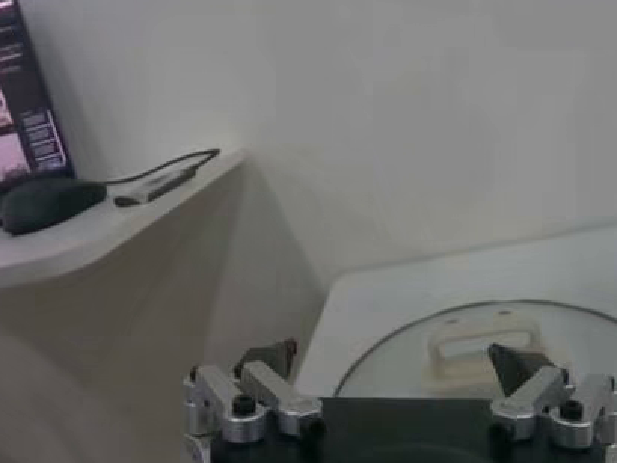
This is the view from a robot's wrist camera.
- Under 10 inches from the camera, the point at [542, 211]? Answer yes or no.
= No.
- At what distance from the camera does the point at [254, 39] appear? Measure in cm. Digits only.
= 61.8
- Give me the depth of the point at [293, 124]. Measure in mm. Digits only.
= 643
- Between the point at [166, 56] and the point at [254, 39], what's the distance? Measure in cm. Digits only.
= 11.8
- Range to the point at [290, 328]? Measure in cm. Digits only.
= 75.1
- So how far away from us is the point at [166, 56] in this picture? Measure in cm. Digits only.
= 65.3
